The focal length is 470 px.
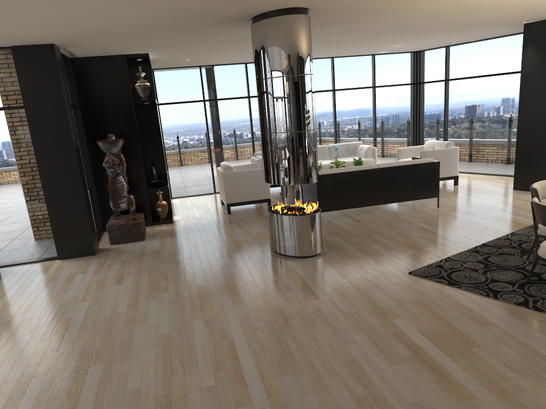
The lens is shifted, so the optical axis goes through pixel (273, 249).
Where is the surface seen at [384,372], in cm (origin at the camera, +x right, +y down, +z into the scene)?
(75, 83, 317)

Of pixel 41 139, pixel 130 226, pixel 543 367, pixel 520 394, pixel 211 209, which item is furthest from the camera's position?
pixel 211 209

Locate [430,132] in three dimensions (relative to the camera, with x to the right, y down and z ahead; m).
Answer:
(3.73, -2.78, 11.13)

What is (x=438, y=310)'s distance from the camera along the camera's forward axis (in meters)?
4.00

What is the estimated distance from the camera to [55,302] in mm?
4940

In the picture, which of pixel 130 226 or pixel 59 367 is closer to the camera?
pixel 59 367

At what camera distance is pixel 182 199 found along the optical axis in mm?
10347

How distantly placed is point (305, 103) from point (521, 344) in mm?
3223

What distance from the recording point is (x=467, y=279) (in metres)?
4.56

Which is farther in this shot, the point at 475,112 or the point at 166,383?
the point at 475,112

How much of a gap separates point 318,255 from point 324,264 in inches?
14.0

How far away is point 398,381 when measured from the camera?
10.0 feet

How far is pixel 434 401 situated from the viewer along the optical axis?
283 cm

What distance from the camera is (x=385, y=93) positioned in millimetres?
11026

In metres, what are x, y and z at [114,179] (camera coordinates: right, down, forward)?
(-2.35, -1.05, 6.99)

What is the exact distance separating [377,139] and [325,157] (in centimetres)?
152

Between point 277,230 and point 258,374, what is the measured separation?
272 centimetres

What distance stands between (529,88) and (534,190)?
418 centimetres

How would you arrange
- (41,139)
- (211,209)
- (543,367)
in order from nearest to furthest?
1. (543,367)
2. (41,139)
3. (211,209)

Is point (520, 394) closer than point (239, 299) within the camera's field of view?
Yes

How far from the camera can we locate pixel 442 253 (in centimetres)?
543

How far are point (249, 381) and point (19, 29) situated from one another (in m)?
4.28

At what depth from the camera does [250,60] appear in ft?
32.0
